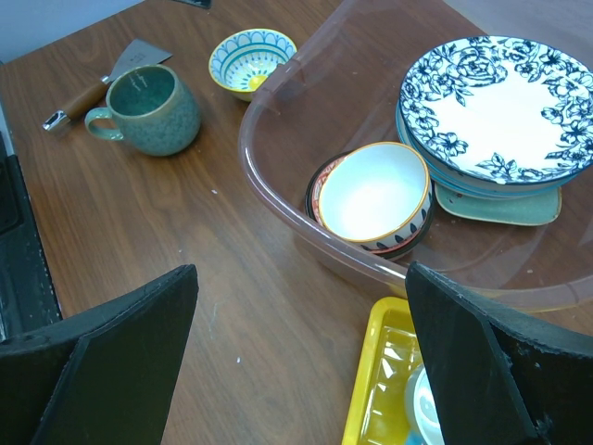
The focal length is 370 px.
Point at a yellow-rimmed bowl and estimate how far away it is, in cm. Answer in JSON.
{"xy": [375, 197], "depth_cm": 37.9}
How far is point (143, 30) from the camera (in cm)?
63.3
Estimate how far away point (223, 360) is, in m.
0.39
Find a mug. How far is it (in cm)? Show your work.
Pixel: (161, 129)
Endpoints: (111, 85), (185, 146)
Size in pixels = √((185 - 111)² + (146 - 85)²) = 96 px
True size ≈ 11.6 cm
Distance from the camera = focal length × true size / size in pixels = 370 × 11.6 / 96 = 44.7 cm
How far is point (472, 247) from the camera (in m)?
0.41
